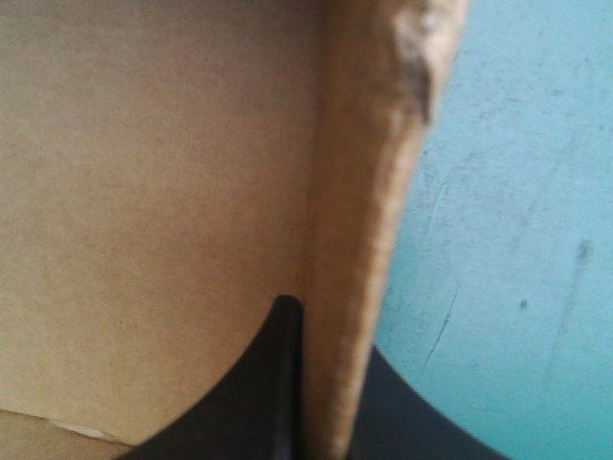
The camera's distance to the surface at (576, 384) comes out to nine inches.
Between the surface at (433, 309) and the surface at (296, 328), the more distant from the lens is the surface at (433, 309).
From the lens, the surface at (456, 163) is about nine inches away.
The surface at (466, 275) is at a depth of nine inches.
The straight-line distance between the surface at (433, 309) and the surface at (576, 384) is three inches.
The estimated depth of the surface at (444, 177) from the camera is nine inches.
